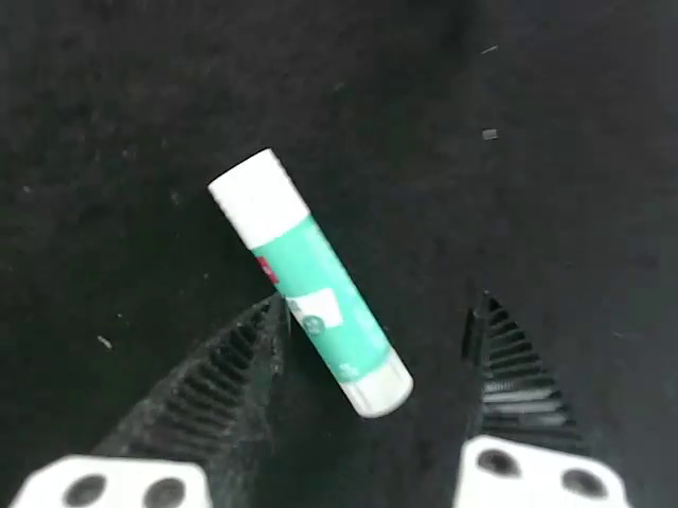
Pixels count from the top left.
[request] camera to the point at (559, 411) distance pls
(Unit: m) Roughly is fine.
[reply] 0.09 m
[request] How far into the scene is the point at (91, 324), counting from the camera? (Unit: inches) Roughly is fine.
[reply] 5 in
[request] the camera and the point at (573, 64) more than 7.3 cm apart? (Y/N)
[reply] Y
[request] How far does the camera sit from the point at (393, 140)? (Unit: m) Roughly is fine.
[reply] 0.15 m
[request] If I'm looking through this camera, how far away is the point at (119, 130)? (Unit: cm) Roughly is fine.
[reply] 13 cm
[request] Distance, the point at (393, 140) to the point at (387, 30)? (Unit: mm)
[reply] 35 mm
